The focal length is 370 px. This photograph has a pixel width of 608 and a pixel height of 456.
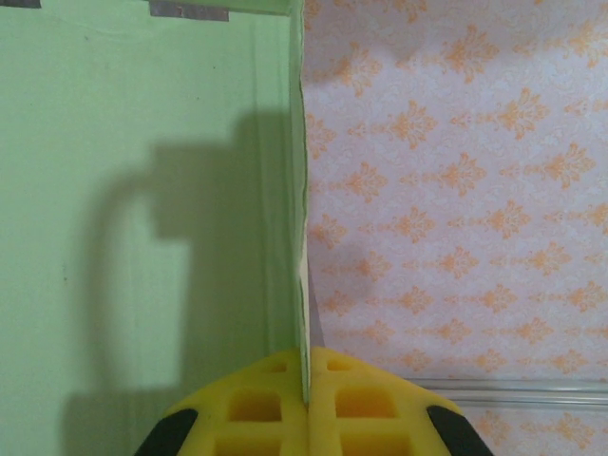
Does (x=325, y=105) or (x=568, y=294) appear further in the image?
(x=568, y=294)

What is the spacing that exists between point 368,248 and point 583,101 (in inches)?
12.37

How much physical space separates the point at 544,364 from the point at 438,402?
71.2 centimetres

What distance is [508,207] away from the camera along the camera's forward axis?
0.491m

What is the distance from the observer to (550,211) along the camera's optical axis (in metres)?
0.486

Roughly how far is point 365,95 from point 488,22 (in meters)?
0.145

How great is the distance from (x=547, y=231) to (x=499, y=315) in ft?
0.537

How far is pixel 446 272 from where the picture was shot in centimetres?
55.8

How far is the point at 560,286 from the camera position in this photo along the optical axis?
544 millimetres

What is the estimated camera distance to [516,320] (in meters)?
0.589

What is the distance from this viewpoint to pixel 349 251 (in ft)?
1.840

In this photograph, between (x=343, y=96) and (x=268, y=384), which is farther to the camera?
(x=343, y=96)

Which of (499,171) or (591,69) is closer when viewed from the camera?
(591,69)

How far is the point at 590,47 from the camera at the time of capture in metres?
0.385

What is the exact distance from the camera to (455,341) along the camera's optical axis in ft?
2.067

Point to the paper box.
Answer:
(142, 189)

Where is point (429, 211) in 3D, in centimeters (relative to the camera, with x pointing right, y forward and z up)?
(16.7, 50.9, 1.9)

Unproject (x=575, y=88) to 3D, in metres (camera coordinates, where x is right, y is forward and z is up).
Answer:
(0.296, 0.407, 0.151)
